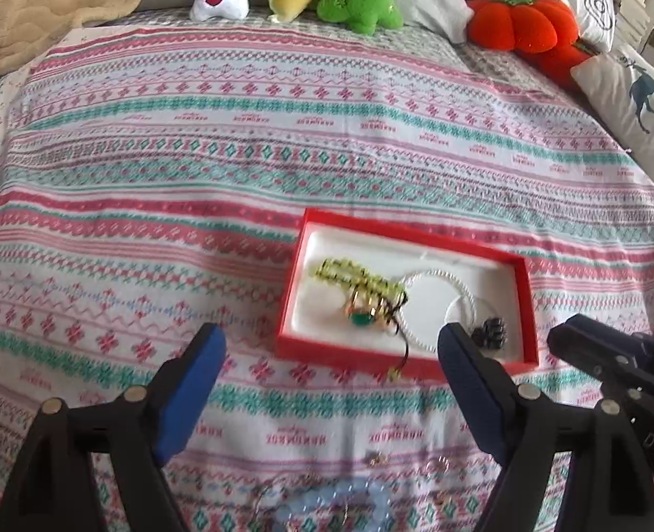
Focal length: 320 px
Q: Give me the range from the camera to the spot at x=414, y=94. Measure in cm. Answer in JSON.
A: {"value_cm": 35.5}
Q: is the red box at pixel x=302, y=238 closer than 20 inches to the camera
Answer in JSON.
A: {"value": true}
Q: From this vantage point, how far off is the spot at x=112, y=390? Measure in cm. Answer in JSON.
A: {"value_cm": 16.6}
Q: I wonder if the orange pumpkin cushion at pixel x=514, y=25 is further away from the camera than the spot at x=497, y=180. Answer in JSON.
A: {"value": true}
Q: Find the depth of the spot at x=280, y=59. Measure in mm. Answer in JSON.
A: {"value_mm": 339}
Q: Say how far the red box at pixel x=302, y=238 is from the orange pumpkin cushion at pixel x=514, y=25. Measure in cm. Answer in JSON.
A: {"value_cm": 75.2}
